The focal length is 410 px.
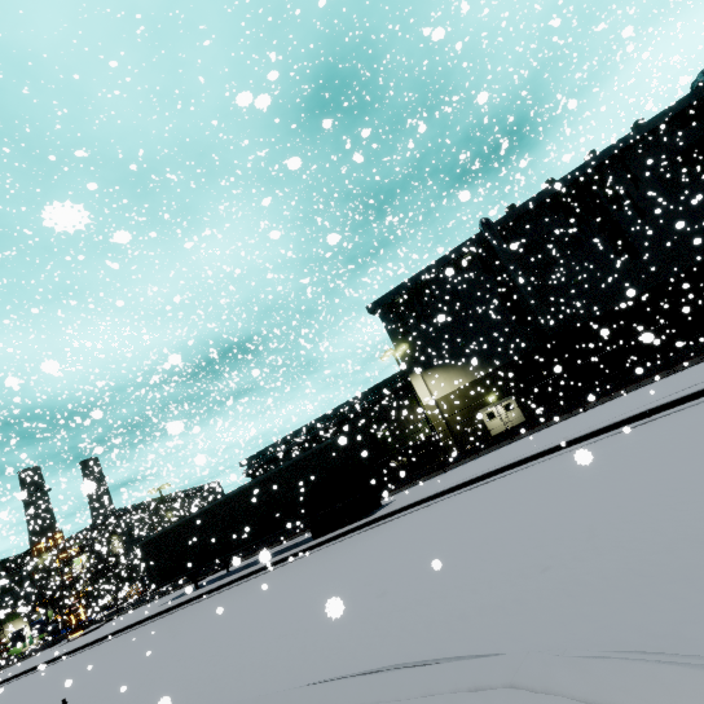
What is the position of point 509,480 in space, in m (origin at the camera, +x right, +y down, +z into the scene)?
(4.47, 3.66, 11.52)

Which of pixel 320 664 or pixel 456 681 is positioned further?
pixel 320 664

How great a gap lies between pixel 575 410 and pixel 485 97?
62.2ft

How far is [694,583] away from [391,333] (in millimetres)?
35705

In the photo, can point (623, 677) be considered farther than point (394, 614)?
No

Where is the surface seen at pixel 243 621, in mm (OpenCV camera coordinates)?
(-2556, 6436, 9745)

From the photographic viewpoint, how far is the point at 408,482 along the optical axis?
24.9 meters

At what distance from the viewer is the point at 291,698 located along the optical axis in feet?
12.1

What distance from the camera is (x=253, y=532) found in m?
20.1

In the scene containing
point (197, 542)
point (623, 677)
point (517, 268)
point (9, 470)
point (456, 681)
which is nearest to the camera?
point (623, 677)

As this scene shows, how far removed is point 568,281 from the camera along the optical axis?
32546mm

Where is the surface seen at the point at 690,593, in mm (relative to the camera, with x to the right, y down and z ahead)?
(2538, 1812, 2995)

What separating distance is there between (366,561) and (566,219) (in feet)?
107

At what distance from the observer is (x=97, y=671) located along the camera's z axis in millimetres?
12832

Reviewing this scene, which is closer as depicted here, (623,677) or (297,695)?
(623,677)

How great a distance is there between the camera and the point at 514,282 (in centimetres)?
3292

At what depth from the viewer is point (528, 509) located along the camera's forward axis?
24.7 feet

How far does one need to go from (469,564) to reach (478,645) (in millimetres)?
2442

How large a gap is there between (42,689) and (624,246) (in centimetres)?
4065

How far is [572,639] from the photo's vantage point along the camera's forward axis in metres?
3.12

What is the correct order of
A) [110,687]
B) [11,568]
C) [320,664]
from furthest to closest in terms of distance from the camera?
[11,568]
[110,687]
[320,664]

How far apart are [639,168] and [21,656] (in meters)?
74.9

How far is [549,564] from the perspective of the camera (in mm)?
4672
